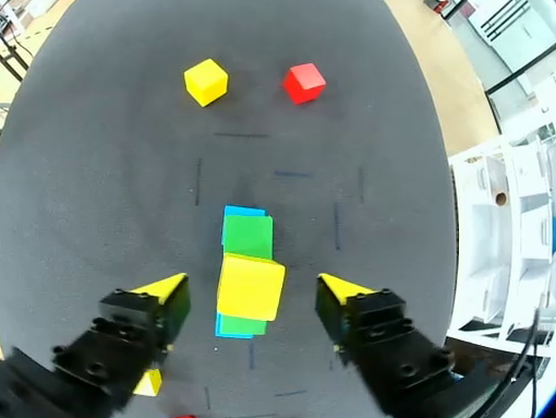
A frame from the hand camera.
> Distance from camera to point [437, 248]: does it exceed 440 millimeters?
No.
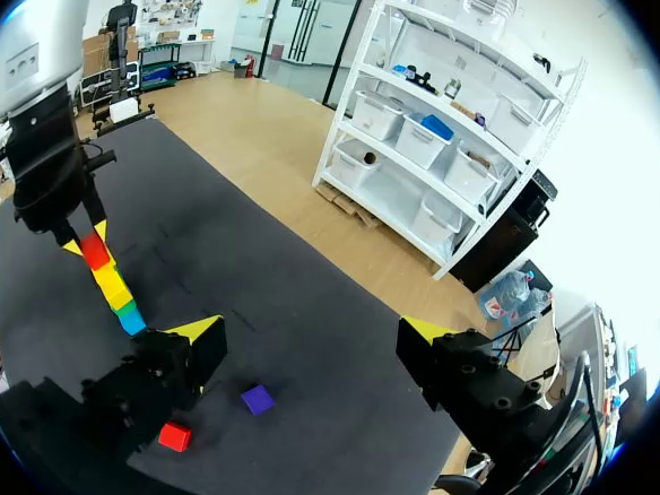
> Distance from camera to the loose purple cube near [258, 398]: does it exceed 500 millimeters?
No.
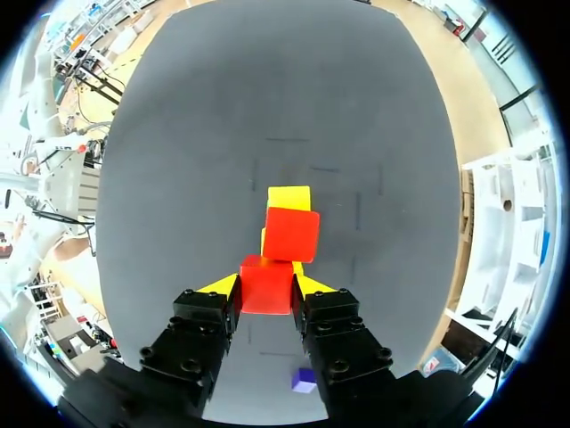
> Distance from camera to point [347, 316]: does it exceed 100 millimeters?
No.
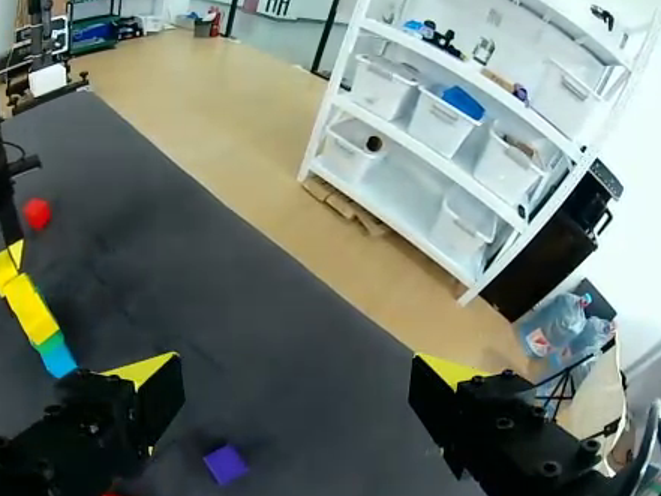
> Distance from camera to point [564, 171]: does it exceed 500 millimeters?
Yes.
